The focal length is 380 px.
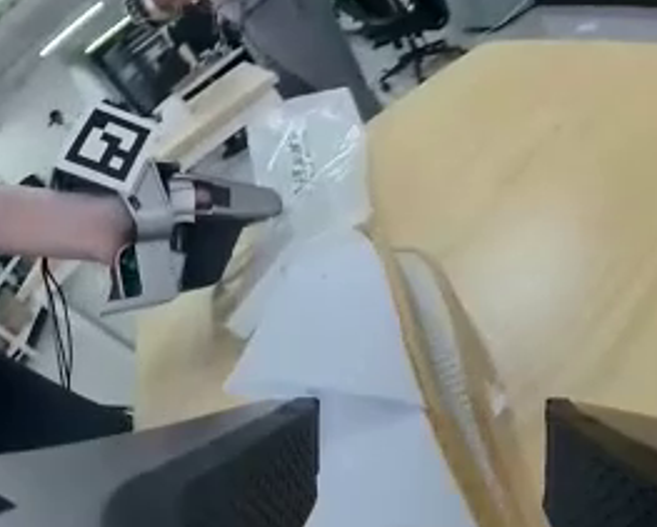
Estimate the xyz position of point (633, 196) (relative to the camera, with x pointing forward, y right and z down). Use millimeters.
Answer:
(175, 179, -37)

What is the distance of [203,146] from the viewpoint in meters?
1.013

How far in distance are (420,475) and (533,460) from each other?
49 mm

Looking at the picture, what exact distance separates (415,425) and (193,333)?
10.47 inches

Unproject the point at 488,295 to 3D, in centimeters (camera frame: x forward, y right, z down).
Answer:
(19.9, 8.8, 2.0)

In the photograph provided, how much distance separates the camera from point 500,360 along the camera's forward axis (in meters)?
0.170

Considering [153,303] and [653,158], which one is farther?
[153,303]

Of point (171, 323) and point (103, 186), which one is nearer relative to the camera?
point (103, 186)

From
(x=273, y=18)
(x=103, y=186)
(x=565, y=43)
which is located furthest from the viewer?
(x=273, y=18)

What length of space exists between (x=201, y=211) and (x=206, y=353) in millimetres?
123

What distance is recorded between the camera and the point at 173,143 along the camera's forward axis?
101.5 cm

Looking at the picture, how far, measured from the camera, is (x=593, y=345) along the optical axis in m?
0.145

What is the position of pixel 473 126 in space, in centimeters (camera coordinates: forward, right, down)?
(32.8, 13.6, -13.3)

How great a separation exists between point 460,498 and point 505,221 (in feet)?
0.544

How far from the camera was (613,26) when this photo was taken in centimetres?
157.3

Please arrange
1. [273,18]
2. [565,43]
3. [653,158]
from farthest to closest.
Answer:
[273,18] → [565,43] → [653,158]

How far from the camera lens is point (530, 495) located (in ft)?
0.411

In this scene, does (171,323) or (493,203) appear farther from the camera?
(171,323)

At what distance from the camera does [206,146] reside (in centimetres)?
101.6

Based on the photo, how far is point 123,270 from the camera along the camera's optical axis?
29.2 centimetres

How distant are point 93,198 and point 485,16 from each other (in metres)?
2.999

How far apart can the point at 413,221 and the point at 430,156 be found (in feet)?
0.292

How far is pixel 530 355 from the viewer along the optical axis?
0.162 meters
